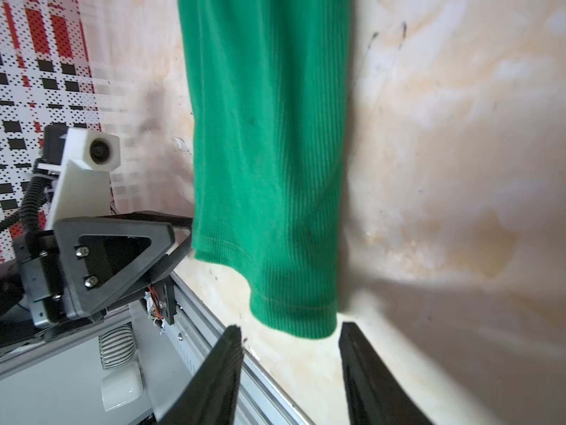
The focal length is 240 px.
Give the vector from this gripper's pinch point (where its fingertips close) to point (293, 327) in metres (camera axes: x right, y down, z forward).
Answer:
(0.003, -0.003, 0.008)

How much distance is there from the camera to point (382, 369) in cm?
6.9

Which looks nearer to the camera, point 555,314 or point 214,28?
point 555,314

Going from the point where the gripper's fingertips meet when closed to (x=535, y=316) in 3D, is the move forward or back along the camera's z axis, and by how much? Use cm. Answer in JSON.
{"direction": "back", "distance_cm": 2.9}

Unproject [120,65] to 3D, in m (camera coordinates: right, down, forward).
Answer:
(-0.220, -0.186, 0.326)

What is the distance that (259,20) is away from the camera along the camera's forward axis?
93 millimetres

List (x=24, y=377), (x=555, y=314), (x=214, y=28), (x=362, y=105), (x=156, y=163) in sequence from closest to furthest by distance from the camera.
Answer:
(x=555, y=314) < (x=362, y=105) < (x=214, y=28) < (x=156, y=163) < (x=24, y=377)

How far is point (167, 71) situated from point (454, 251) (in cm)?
25.2

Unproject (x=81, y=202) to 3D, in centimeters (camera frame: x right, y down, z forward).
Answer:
(-17.4, -0.8, 21.2)

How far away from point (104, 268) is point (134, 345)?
0.644m

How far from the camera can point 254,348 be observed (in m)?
0.194

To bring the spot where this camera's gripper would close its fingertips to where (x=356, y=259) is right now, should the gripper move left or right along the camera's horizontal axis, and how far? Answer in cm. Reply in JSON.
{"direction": "right", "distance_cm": 3.1}

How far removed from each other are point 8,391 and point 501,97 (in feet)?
2.967

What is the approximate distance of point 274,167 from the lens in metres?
0.100

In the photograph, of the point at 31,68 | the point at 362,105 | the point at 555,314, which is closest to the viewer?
the point at 555,314

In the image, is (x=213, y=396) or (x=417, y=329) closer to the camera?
(x=213, y=396)

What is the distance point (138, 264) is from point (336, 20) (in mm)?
186

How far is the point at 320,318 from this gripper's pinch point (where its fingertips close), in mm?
17

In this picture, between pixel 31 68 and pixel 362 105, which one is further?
pixel 31 68

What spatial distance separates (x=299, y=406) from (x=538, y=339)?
0.478 feet

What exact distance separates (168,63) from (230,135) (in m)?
0.139

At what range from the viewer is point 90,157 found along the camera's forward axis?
206 millimetres

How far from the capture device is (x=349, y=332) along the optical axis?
0.086 metres

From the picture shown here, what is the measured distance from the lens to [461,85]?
68 millimetres

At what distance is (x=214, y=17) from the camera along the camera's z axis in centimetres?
11.2

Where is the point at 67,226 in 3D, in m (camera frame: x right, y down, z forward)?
(-0.152, 0.009, 0.173)

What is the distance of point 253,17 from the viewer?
0.106m
